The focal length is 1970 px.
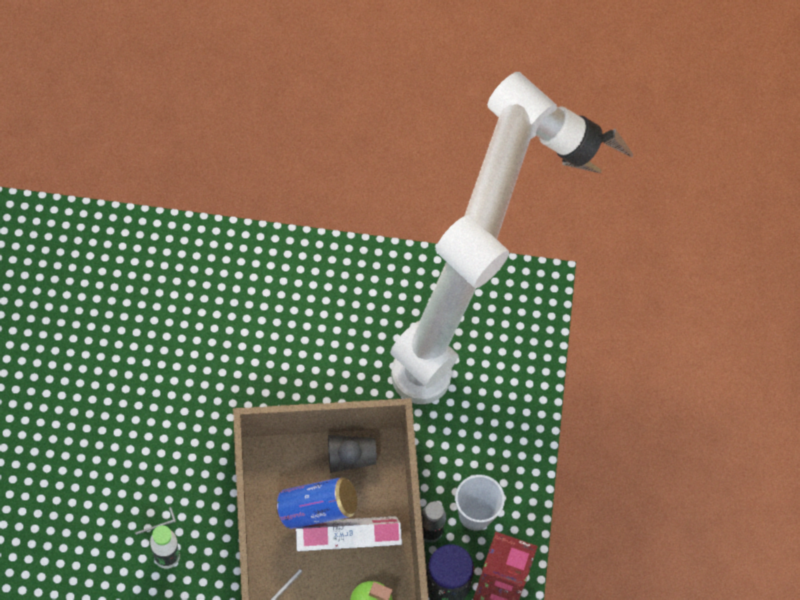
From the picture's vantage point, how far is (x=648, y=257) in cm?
434.7

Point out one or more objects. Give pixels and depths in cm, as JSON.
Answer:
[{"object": "jar", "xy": [449, 573], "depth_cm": 321.1}, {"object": "cup", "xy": [479, 501], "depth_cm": 338.5}]

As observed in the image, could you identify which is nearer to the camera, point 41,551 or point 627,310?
point 41,551

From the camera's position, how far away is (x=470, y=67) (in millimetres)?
4513

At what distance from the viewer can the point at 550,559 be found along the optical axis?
4068 millimetres

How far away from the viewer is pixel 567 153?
11.025 ft

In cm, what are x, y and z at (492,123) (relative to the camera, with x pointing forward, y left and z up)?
(445.9, -20.9, 39.9)

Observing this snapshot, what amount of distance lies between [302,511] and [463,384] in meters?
0.409

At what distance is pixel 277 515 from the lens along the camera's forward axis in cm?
336.1

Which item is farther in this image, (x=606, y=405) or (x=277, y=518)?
(x=606, y=405)

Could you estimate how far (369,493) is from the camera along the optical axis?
3.383 meters

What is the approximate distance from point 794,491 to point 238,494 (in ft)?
4.657

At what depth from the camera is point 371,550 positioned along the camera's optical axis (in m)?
3.344

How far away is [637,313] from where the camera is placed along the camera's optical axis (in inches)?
169.01

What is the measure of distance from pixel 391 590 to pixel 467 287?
51.4cm

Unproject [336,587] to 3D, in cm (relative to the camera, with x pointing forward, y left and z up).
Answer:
(331.6, 10.7, -48.3)

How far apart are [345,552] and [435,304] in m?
0.462
